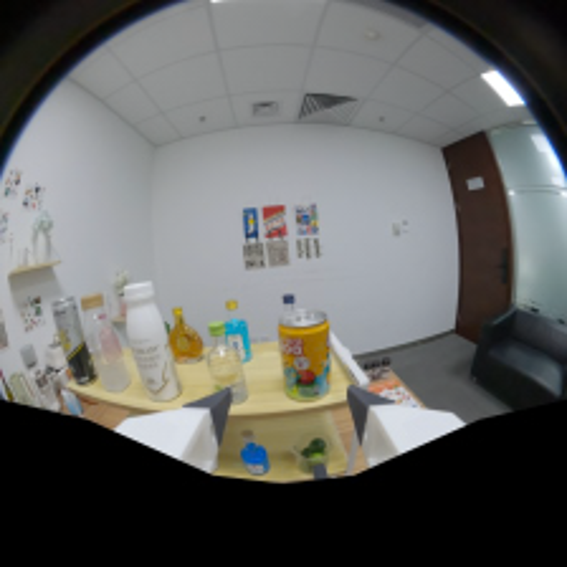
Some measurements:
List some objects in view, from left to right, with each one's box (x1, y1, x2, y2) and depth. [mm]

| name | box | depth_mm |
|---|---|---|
| clear glass bottle | [81, 294, 132, 392] | 215 |
| white bottle | [124, 281, 182, 402] | 209 |
| amber glass bottle | [170, 306, 202, 364] | 328 |
| clear bottle with green cap | [208, 321, 248, 405] | 219 |
| light blue bottle | [225, 299, 253, 362] | 322 |
| orange yellow can | [278, 309, 332, 402] | 210 |
| clear plastic bowl | [291, 430, 332, 473] | 251 |

